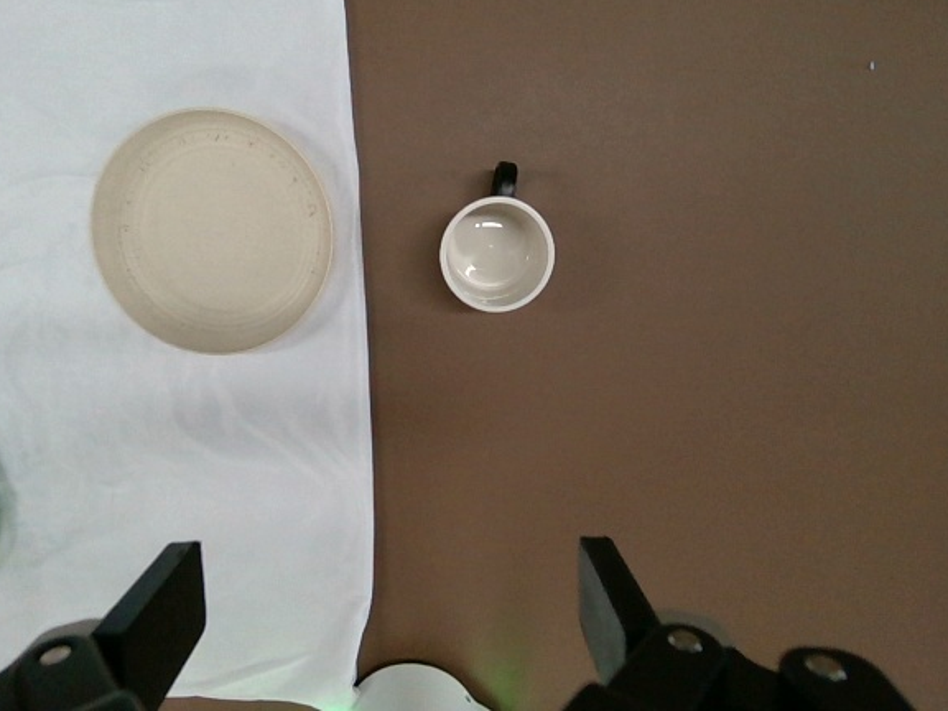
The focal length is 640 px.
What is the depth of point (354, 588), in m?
0.67
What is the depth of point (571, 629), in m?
0.68
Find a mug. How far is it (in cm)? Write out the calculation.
Pixel: (496, 255)
Endpoints: (459, 300), (533, 210)
Size in the image = sqrt((533 - 459)**2 + (300 - 210)**2) = 117 px
Real size ~ 10.7 cm
Depth = focal length * real size / size in the image = 640 * 10.7 / 117 = 58.5 cm
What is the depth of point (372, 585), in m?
0.68
